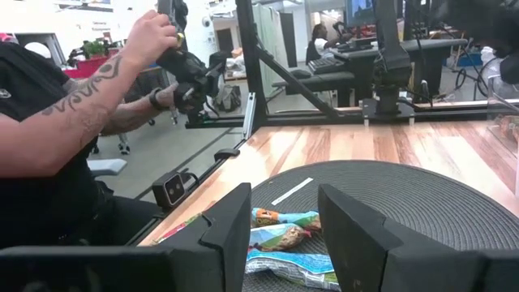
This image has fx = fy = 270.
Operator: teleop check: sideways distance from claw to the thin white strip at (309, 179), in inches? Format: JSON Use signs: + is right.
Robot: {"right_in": 3.0}
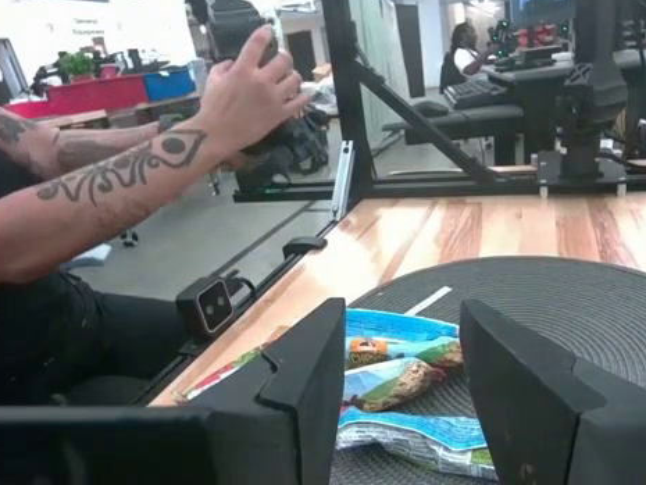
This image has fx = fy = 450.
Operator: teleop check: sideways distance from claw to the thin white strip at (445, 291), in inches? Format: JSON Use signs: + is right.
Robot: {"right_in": 3.0}
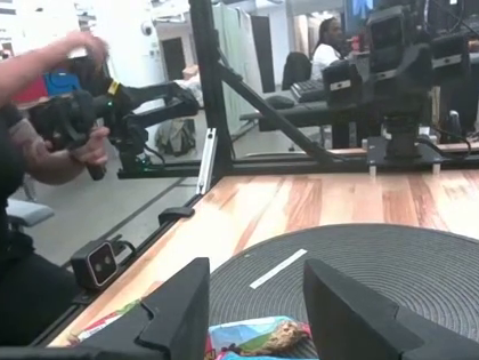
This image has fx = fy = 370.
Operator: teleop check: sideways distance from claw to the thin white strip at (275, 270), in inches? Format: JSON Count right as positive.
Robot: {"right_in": 2.0}
